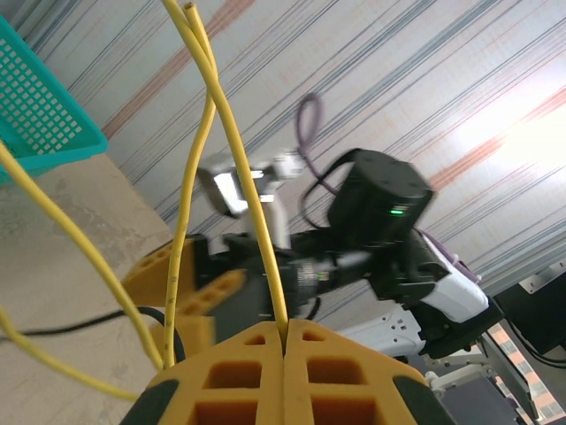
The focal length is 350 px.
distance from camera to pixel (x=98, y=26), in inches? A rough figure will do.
Around 28 in.
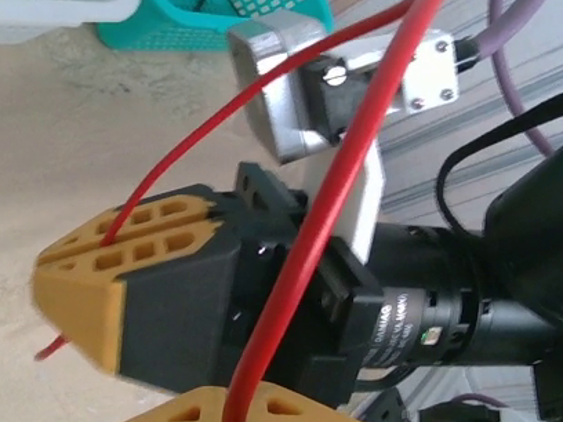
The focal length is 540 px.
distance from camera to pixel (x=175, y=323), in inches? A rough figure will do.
Around 7 in.
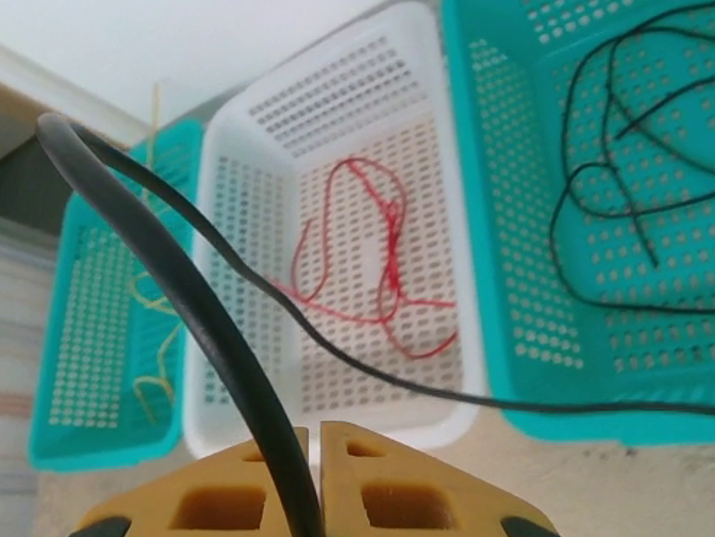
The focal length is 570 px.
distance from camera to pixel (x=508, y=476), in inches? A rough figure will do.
Around 17 in.
